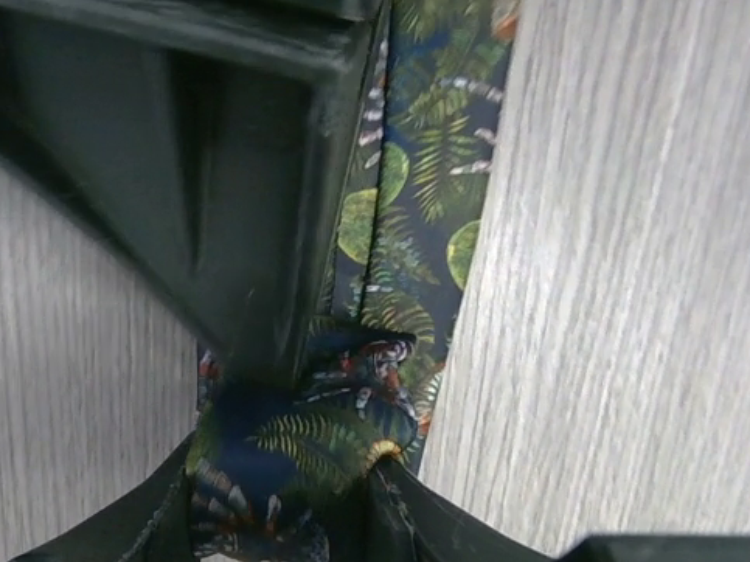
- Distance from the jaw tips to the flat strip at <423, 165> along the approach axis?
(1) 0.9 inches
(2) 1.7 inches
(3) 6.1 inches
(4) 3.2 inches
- 2
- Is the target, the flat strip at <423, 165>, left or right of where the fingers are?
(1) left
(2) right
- 2
